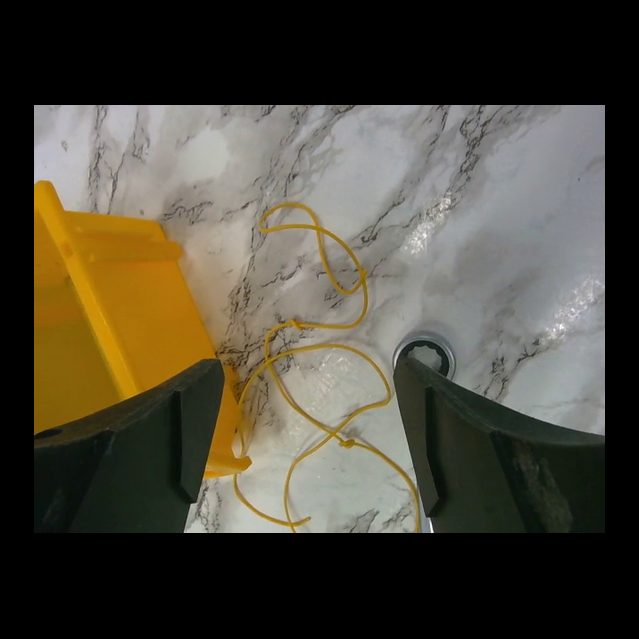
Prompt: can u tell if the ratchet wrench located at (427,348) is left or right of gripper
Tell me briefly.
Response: Right, judging by the image.

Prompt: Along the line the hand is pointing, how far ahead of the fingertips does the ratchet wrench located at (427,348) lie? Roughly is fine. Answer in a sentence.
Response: I'd say 3 cm.

